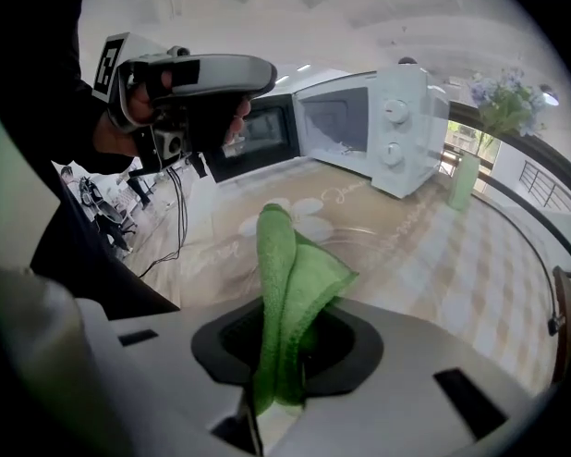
Which of the spot at pixel (402, 304) and the spot at pixel (269, 115) is at the greater distance from the camera? Return JSON. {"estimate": "spot at pixel (269, 115)"}
Could you estimate how much farther the spot at pixel (261, 145) is from the camera than the green cloth at (290, 266)? Give it in centimeters. Return JSON. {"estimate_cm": 36.3}
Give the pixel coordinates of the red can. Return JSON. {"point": null}
